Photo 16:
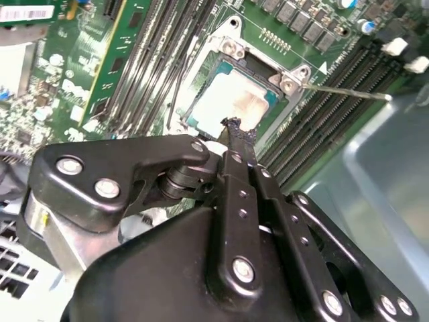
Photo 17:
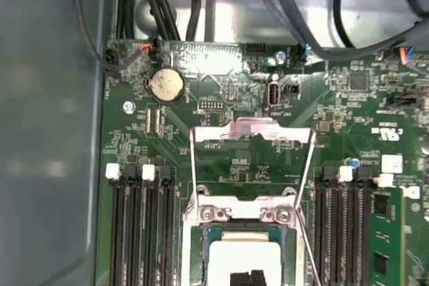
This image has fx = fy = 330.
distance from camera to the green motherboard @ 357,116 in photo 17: 214 millimeters
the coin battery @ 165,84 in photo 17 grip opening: 23 millimeters
